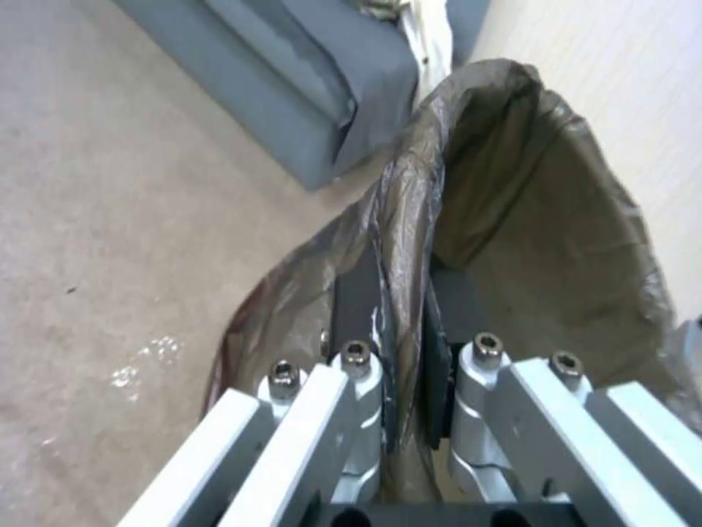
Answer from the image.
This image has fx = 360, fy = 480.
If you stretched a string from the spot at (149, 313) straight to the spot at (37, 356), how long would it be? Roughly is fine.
144 mm.

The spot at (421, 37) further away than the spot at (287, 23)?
Yes.

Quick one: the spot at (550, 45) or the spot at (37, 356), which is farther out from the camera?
The spot at (550, 45).

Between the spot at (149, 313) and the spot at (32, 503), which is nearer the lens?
The spot at (32, 503).

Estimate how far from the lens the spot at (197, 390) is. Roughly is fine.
551 mm.

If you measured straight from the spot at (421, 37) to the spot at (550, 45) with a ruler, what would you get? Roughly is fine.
492 mm.

